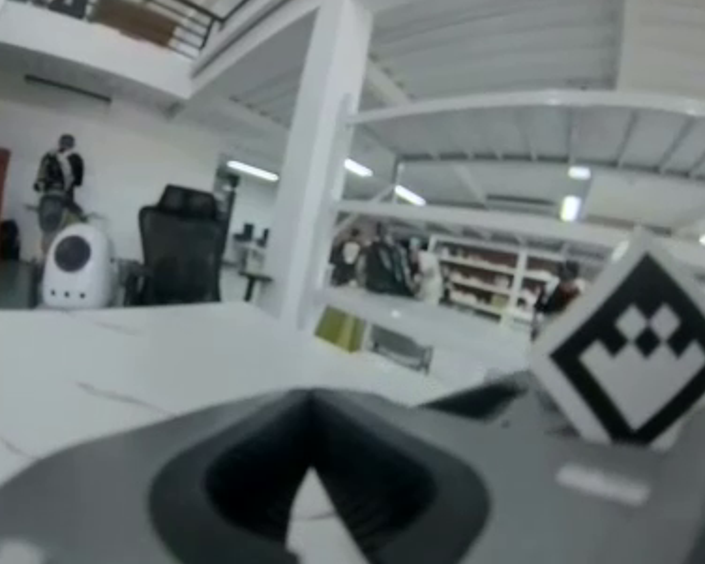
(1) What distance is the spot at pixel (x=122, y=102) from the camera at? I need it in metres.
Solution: 2.64
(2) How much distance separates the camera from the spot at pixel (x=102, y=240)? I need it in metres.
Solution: 0.97
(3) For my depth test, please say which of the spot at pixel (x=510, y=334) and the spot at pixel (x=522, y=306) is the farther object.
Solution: spot at pixel (x=522, y=306)
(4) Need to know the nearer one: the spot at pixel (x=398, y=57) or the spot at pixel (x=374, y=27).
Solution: spot at pixel (x=374, y=27)
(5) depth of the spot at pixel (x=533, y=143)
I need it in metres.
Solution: 1.08
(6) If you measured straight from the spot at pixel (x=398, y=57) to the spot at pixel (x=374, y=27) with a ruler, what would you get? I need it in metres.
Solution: 0.39
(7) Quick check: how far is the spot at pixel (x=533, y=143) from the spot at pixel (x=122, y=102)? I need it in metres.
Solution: 4.69
